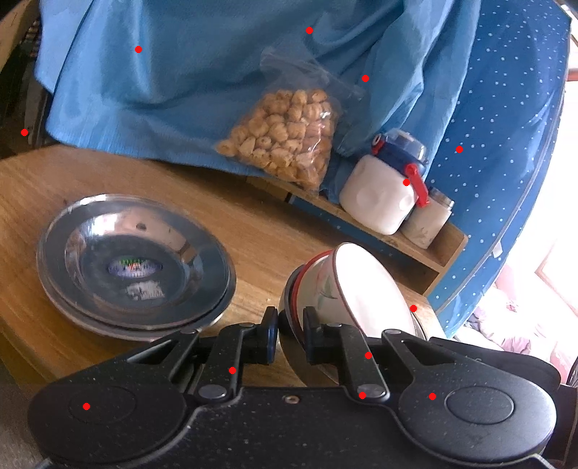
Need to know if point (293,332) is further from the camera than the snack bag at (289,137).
no
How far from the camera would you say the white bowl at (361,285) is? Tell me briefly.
About 15.0 cm from the camera.
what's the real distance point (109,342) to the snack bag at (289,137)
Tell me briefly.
Close to 33.5 cm.
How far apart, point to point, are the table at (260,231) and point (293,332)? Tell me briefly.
Around 26.8 cm, point to point.
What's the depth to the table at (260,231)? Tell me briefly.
Looks like 38.5 cm.
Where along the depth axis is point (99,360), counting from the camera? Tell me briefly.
Roughly 12.7 cm.
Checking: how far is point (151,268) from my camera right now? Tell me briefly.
About 20.7 cm.
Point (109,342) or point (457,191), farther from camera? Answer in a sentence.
Point (457,191) is further.
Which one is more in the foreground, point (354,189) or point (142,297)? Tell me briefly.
Going with point (142,297).
